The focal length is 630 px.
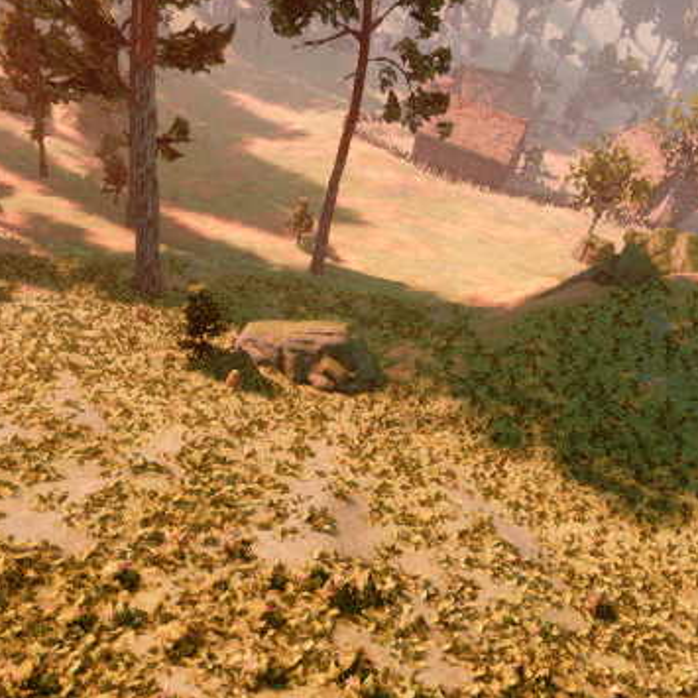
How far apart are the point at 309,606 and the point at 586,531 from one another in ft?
36.9

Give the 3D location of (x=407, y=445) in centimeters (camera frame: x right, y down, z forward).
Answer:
(225, 362, 2292)

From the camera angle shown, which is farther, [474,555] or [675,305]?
[675,305]

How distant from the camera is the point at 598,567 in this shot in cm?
1736

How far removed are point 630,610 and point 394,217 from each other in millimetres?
48678

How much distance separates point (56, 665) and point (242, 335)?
19.1 metres

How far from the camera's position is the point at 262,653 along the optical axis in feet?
33.9

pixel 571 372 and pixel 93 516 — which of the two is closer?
pixel 93 516

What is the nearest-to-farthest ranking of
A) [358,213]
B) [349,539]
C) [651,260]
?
[349,539] < [651,260] < [358,213]

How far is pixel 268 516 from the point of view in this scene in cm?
1599

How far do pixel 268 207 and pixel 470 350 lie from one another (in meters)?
29.1

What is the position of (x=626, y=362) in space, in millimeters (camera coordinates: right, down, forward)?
(12947, 696, 28303)

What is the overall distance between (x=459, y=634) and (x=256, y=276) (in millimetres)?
30458

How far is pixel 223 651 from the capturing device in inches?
408

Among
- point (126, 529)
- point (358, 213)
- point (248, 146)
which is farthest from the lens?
point (248, 146)

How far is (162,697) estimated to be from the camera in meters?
9.24

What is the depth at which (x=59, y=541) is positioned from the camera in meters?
12.8

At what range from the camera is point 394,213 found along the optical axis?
6127 centimetres

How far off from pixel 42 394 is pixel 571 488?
713 inches

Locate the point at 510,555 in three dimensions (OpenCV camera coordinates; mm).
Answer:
(4334, 5536, 16077)

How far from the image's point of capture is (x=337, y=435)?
893 inches

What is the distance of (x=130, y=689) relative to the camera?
9.50 m

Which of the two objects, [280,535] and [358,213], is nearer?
[280,535]
